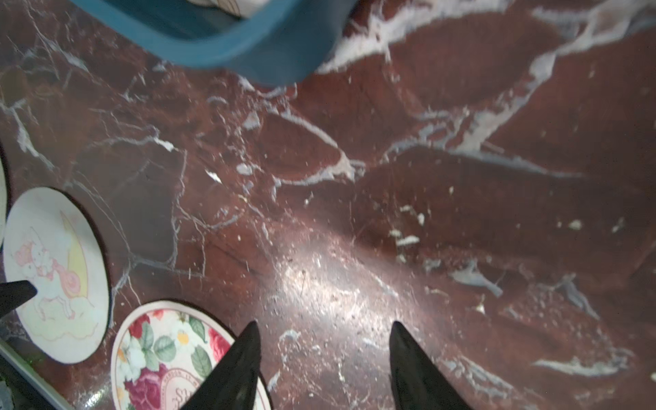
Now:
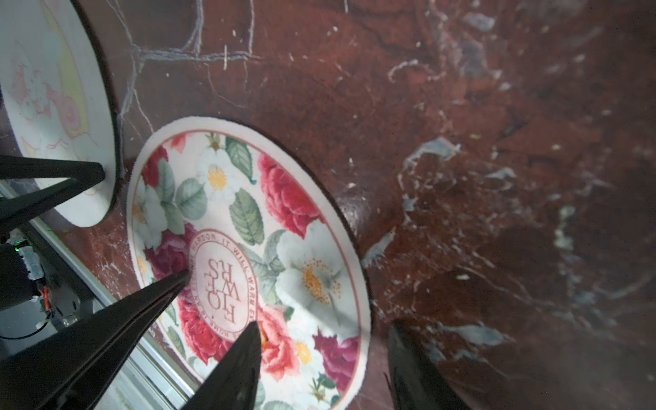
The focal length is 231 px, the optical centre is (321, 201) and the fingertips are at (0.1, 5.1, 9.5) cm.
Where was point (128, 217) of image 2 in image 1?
[113, 356]
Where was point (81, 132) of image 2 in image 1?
[79, 295]
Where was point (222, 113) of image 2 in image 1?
[187, 300]
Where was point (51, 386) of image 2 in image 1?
out of view
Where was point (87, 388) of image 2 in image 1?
out of view
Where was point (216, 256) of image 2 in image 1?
[181, 386]
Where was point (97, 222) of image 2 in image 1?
[83, 359]
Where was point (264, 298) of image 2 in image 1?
out of view
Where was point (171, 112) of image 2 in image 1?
[154, 294]
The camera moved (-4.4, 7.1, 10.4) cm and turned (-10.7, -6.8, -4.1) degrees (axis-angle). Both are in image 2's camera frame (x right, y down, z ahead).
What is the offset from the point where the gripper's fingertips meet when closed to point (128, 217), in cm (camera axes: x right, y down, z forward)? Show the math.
Same point in image 1: (113, 356)
Lens distortion: small, but non-square pixels can throw off triangulation
Estimated depth ≈ 16.5 cm
Right of the camera ≈ -13.9 cm
Down from the camera ≈ 1.0 cm
From the fingertips = (right, down, depth) − fingertips = (-13.9, 1.0, 16.5) − (0.1, 5.1, 9.5) = (-14.0, -4.1, 7.0) cm
Between the fingers? no
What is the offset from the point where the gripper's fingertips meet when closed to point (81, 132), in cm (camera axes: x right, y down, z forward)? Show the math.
Same point in image 1: (79, 295)
Lens distortion: small, but non-square pixels can throw off triangulation
Estimated depth ≈ 16.7 cm
Right of the camera ≈ -17.5 cm
Down from the camera ≈ -4.7 cm
From the fingertips = (right, down, depth) − fingertips = (-17.5, -4.7, 16.7) − (0.1, 5.1, 9.5) = (-17.6, -9.8, 7.2) cm
Between the fingers? no
